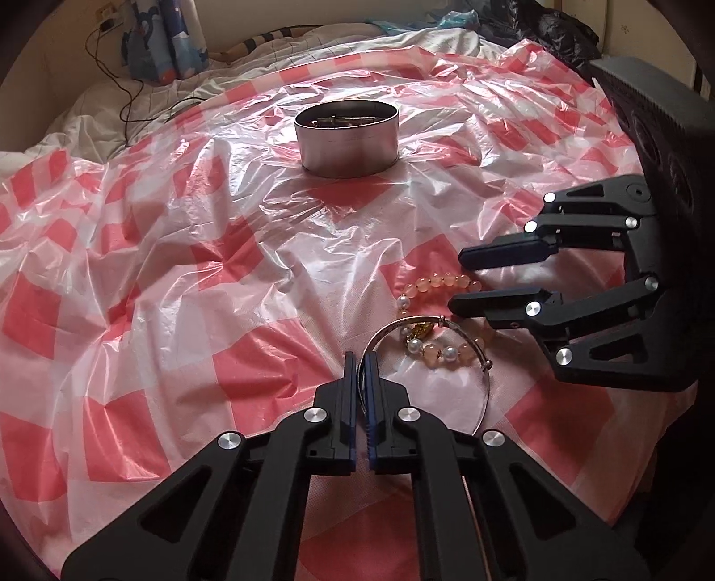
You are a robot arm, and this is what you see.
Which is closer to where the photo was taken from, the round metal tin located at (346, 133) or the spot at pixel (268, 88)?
The round metal tin located at (346, 133)

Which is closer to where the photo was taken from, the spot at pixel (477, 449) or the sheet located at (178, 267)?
The spot at pixel (477, 449)

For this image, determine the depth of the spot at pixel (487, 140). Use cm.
24.8 centimetres

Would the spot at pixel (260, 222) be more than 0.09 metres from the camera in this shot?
Yes

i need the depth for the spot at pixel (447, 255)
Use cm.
17.2 centimetres

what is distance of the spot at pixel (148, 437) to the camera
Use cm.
10.8 centimetres

